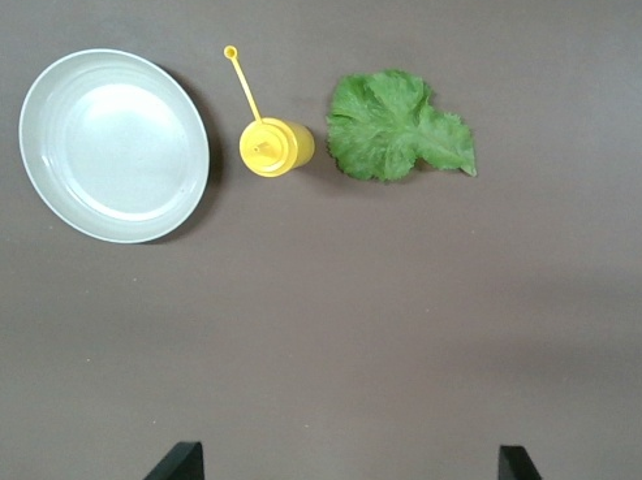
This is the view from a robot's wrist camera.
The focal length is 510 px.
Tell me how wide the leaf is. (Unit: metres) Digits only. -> 0.140
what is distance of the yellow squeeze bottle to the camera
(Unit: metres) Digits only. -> 0.403
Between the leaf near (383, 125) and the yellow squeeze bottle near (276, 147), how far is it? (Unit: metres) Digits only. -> 0.165
